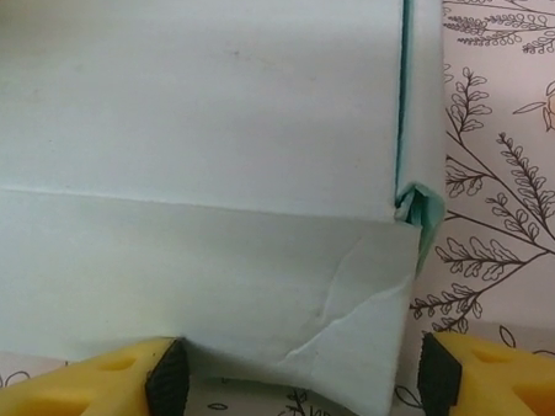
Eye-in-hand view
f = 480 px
The camera's distance to the spot at x=512, y=80 comes out to thirteen centimetres.
The spot at x=430, y=212 lies at a distance from the spot at x=5, y=81 of about eight centimetres.
The range from the camera to the spot at x=35, y=296 is nine centimetres.
Measured from the camera, the spot at x=5, y=81 is nine centimetres away.
